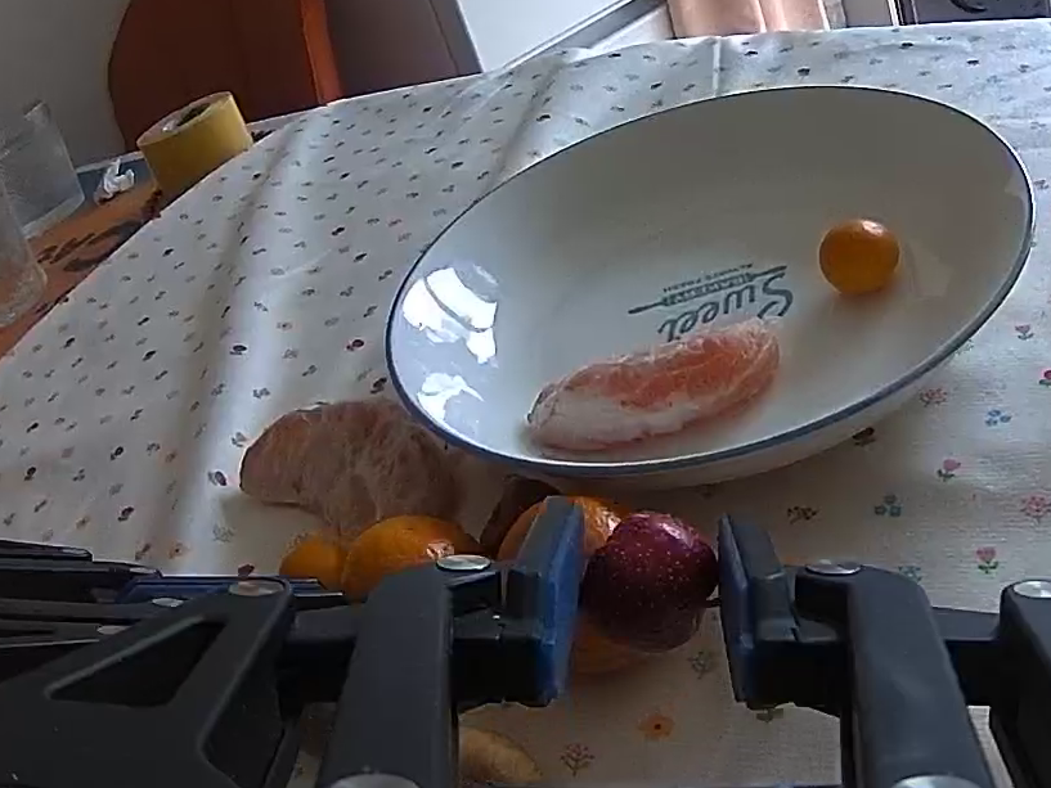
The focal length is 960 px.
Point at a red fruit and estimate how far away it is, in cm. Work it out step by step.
Position in the image: (646, 582)
Edge pixels: (594, 555), (703, 606)
Size in pixels = √((703 - 594)² + (606 - 555)²) = 120 px
Real size ≈ 1.6 cm
Distance from the camera = focal length · real size / size in pixels = 960 · 1.6 / 120 = 12.8 cm
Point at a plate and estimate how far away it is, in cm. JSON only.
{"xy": [676, 224], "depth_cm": 36.4}
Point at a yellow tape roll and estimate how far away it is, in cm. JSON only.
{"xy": [182, 148], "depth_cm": 61.2}
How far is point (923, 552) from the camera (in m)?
0.221
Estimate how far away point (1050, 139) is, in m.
0.363
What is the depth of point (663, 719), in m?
0.202
